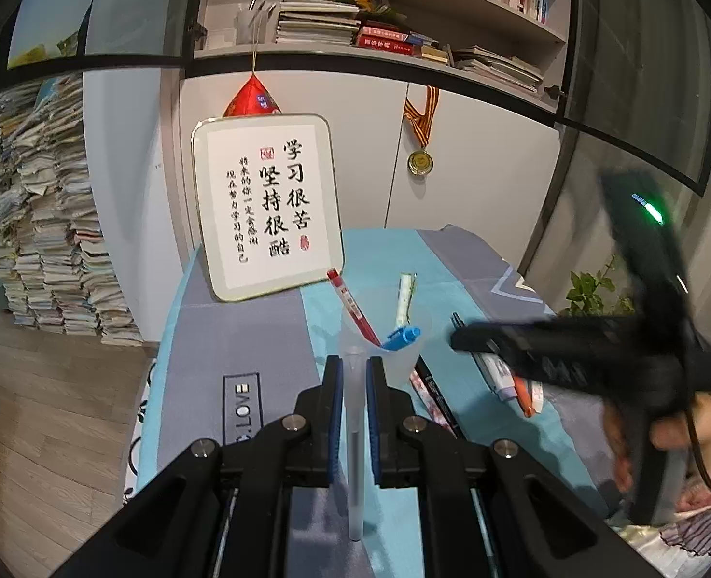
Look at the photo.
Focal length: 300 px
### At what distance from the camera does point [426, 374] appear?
303mm.

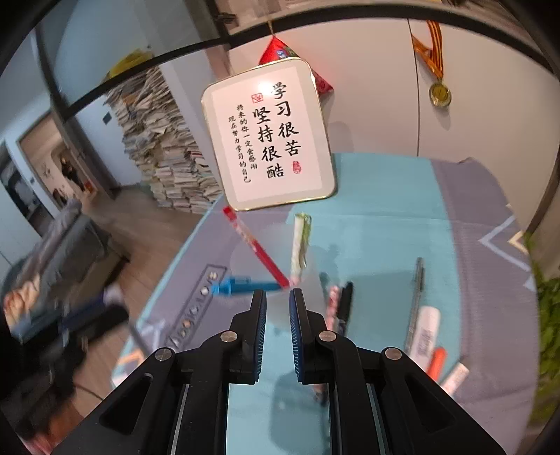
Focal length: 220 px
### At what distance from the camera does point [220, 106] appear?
306mm.

